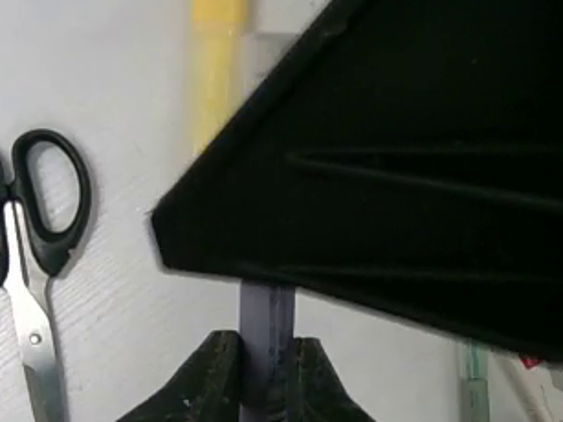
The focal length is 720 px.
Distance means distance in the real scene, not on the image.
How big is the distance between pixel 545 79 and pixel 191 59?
239mm

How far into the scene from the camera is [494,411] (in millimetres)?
295

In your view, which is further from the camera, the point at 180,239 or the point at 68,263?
the point at 68,263

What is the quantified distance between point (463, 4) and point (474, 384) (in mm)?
225

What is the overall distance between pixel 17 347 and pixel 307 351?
20.0 cm

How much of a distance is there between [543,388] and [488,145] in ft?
0.698

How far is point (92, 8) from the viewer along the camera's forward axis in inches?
12.74

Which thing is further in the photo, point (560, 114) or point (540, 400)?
point (540, 400)

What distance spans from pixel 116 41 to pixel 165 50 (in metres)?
0.022

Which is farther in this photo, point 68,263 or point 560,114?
point 68,263

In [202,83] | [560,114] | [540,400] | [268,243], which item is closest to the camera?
[560,114]

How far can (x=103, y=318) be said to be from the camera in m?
0.295

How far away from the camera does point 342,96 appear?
0.358 ft

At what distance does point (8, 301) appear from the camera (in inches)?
11.61

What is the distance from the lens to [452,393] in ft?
0.973

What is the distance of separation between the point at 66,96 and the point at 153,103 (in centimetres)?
3.7

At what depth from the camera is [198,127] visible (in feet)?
0.999

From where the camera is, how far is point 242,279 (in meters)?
0.131

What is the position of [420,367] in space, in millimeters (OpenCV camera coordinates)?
(59, 66, 298)

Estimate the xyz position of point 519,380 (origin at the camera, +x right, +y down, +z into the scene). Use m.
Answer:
(0.098, 0.070, 0.290)

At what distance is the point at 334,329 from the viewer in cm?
30.0

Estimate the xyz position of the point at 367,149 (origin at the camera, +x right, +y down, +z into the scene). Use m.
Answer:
(0.013, -0.009, 0.111)

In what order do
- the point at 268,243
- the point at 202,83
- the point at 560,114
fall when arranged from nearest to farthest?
the point at 560,114 → the point at 268,243 → the point at 202,83
